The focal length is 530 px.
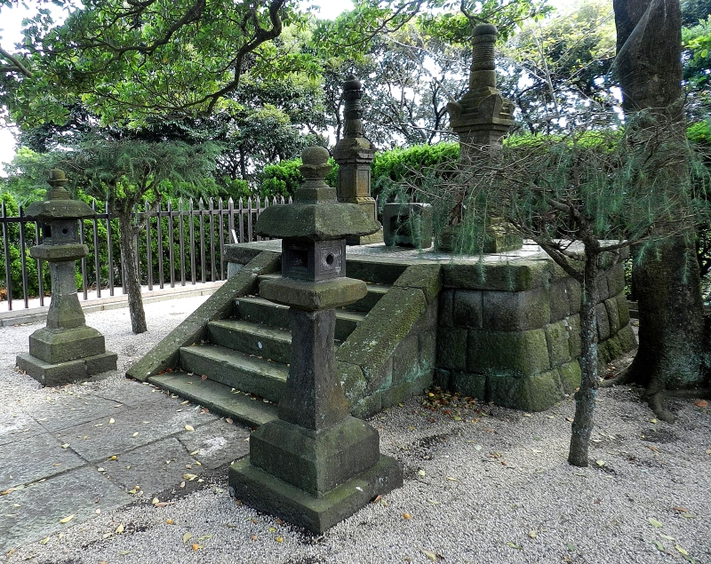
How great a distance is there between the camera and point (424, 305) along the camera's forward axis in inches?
181

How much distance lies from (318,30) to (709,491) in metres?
7.41

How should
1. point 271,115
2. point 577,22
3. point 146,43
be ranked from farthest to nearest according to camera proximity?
point 271,115
point 577,22
point 146,43

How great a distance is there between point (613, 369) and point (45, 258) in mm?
5966

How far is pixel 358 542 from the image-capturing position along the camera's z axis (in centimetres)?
273

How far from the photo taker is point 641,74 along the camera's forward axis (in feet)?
14.7

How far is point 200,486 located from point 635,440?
3117 mm

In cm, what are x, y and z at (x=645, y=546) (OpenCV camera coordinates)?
(147, 134, 266)

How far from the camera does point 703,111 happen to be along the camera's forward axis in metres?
2.96

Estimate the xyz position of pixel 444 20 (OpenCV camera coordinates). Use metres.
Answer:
(1.42, -4.17, 8.40)

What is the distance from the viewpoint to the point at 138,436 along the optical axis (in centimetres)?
397

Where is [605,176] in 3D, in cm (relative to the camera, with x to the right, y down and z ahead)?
(133, -56, 280)

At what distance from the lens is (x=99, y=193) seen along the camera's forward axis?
276 inches

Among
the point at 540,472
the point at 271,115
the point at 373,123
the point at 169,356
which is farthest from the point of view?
the point at 373,123

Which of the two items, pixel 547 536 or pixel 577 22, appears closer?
pixel 547 536

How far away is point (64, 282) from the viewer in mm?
5590

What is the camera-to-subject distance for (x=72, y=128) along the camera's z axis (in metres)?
18.0

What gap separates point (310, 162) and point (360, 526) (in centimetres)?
205

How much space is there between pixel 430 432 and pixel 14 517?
2735mm

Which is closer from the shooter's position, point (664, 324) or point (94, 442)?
point (94, 442)

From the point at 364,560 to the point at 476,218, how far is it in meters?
1.91

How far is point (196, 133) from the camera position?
55.4 ft

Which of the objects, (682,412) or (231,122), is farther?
(231,122)
